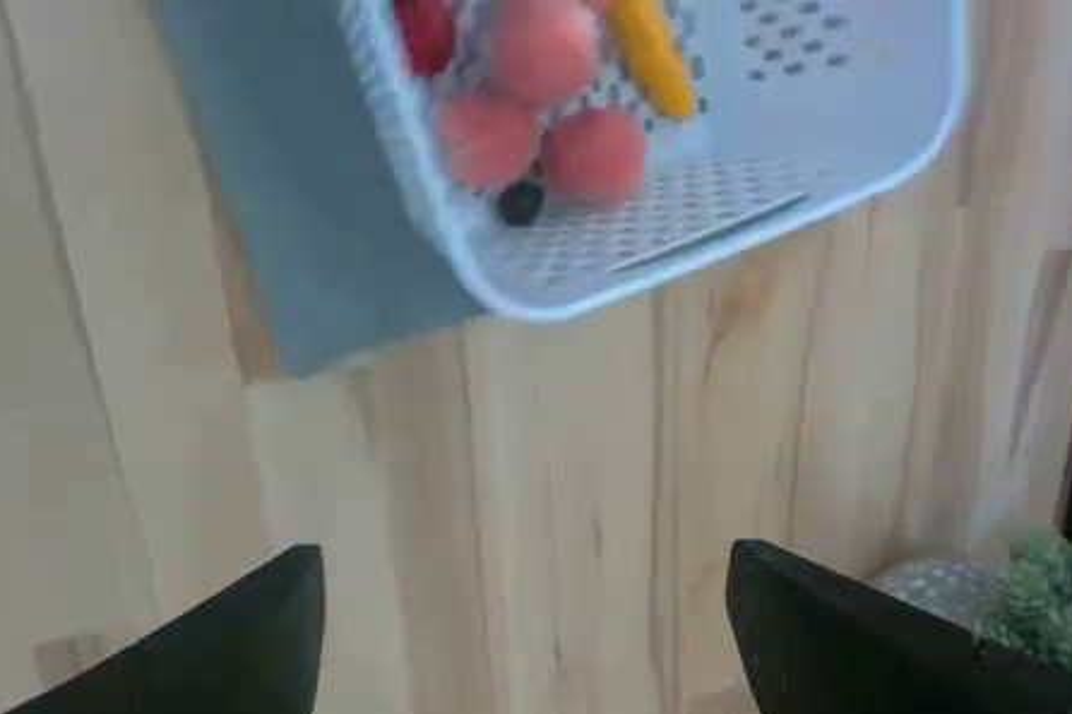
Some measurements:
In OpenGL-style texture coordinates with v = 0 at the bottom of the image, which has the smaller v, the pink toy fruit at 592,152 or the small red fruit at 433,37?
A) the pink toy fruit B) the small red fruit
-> A)
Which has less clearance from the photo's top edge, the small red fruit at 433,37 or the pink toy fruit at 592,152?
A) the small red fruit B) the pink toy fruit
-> A)
